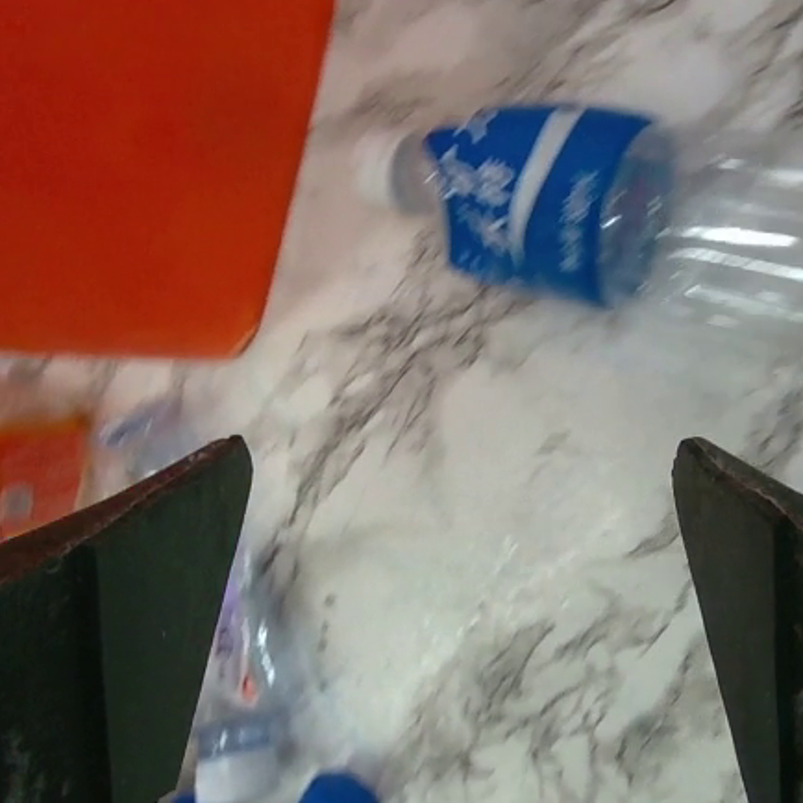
whats the distance to the orange bin @ 104,73 from the gripper fingers
I need it in cm. Just the number.
=> 20.0
